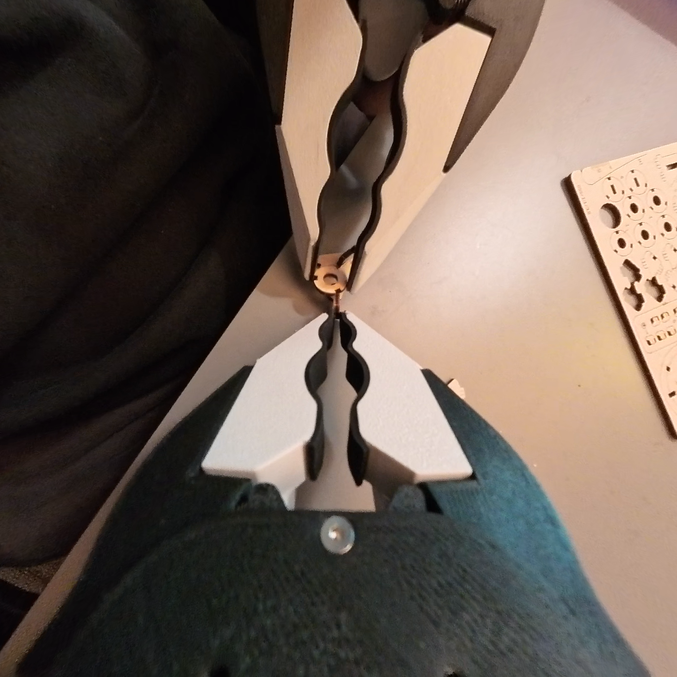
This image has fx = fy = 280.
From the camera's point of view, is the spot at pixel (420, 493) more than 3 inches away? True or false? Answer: false
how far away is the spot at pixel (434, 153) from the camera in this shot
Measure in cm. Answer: 11.1 centimeters
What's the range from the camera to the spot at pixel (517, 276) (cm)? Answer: 17.8 centimeters
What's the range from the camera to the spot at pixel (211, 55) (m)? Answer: 0.132 meters
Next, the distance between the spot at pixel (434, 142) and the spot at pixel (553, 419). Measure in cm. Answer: 16.7 centimeters
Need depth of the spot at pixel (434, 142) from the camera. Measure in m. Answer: 0.109 meters
